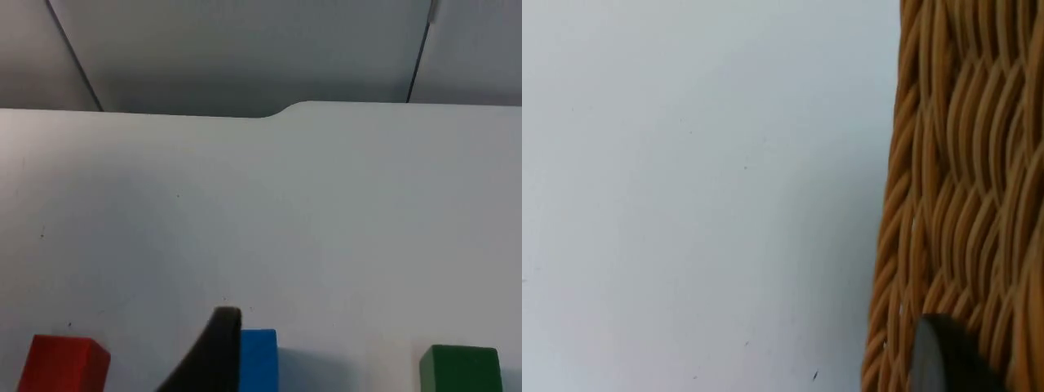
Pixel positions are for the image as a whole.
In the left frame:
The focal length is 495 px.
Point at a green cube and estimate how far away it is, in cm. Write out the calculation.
Position in the image: (461, 370)
Edges: (419, 368), (499, 368)
Span in the image = 499 - 419 = 80 px
True span ~ 6.3 cm
Depth = focal length * true span / span in the image = 495 * 6.3 / 80 = 39.0 cm
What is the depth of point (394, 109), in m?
0.583
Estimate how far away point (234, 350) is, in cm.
9.5
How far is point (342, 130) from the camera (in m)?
0.572
